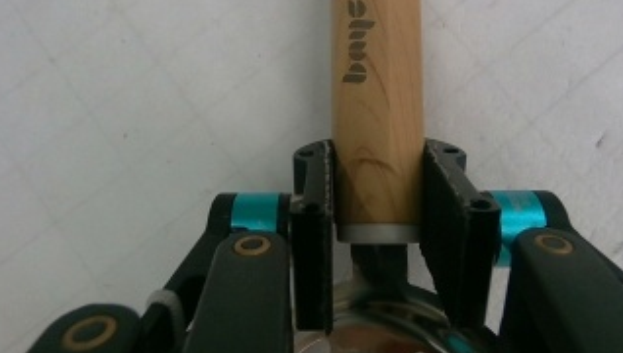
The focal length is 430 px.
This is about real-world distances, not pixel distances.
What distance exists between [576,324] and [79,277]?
4.58 inches

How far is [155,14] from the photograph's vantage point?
126mm

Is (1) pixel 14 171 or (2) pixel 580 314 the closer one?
(2) pixel 580 314

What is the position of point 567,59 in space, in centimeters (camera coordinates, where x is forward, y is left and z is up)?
(11.7, -7.3, 3.3)

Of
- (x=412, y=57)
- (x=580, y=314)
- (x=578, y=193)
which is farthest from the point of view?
(x=578, y=193)

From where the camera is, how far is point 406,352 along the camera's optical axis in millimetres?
84

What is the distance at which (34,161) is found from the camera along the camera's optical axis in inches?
4.82

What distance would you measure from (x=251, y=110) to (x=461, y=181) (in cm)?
6.6

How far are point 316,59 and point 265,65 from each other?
0.015 meters

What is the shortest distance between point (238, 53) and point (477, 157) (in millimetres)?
74

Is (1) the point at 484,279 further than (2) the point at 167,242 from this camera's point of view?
No

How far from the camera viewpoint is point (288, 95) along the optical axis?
0.120 m

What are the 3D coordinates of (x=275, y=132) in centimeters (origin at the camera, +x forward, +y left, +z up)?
(11.9, 1.0, 1.2)

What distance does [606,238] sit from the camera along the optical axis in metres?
0.111

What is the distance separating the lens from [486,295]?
2.79 inches

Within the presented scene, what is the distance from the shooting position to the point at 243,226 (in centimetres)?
7.6

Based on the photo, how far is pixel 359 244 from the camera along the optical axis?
0.292 ft

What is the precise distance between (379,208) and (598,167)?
0.072 meters

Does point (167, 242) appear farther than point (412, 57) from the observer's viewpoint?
Yes

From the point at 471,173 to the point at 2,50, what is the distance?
140 millimetres

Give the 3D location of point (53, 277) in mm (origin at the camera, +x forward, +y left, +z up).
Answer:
(118, 69, -27)

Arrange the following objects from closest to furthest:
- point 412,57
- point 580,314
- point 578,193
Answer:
1. point 580,314
2. point 412,57
3. point 578,193

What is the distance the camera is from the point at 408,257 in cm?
9.8
